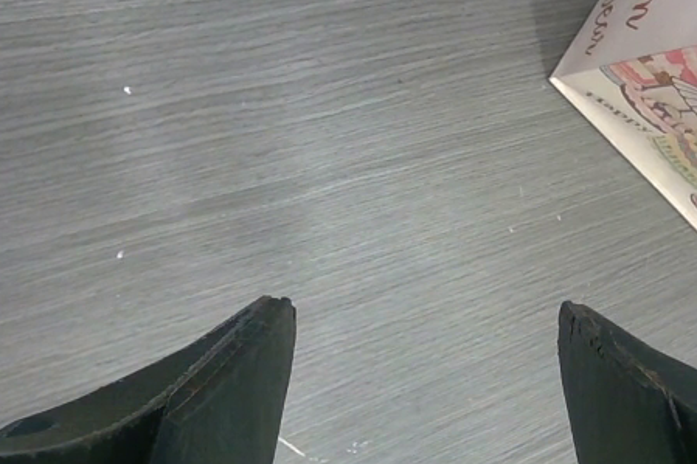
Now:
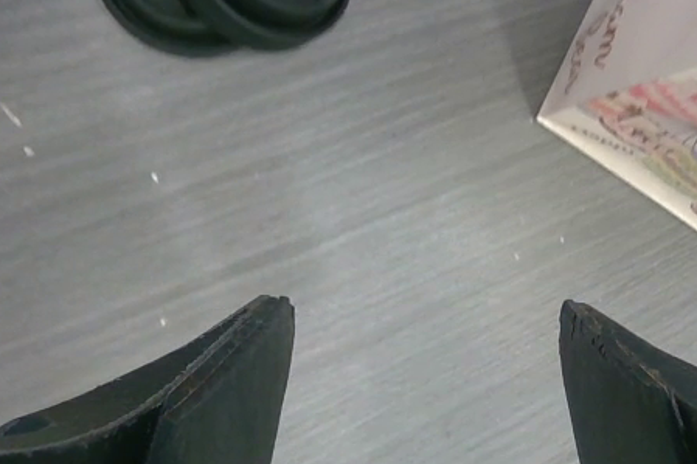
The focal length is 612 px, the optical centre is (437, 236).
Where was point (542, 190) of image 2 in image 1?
[545, 162]
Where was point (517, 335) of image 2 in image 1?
[502, 313]
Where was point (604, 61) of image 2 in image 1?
[638, 22]
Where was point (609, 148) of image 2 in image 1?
[621, 121]
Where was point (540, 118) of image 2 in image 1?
[555, 80]
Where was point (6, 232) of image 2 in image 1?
out of view
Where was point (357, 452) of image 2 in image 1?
[321, 420]
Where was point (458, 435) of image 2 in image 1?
[429, 411]
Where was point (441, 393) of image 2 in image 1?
[417, 365]
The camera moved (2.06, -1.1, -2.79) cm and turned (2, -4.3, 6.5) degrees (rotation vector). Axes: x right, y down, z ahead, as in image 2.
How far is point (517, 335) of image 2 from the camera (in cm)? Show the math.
Same point in image 1: (502, 313)
Lens distortion: small
Without the rotation = (502, 313) rotated by (-2, 4.3, -6.5) degrees = (559, 325)
Parallax in x = 559 - 517 = 42 px
Pixels from centre = 559 - 437 = 122 px
Depth = (focal length * move right - pixels from centre * move ahead) / parallax = (612 * 2.06 - 122 * (-2.79)) / 42 = (1260.72 - (-340.38)) / 42 = 1601.1 / 42 = 38.1 cm
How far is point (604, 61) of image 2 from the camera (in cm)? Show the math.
Same point in image 1: (638, 22)
Lens distortion: small
Without the rotation = (638, 22) rotated by (-2, 4.3, -6.5) degrees = (662, 16)
Parallax in x = 662 - 604 = 58 px
Pixels from centre = 662 - 437 = 225 px
Depth = (focal length * move right - pixels from centre * move ahead) / parallax = (612 * 2.06 - 225 * (-2.79)) / 58 = (1260.72 - (-627.75)) / 58 = 1888.47 / 58 = 32.6 cm
